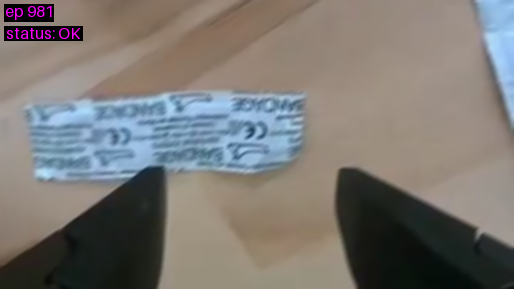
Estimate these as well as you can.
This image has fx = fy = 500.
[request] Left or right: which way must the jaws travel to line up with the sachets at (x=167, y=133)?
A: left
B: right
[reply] A
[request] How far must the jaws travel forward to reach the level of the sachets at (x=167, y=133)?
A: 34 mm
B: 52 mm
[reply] B
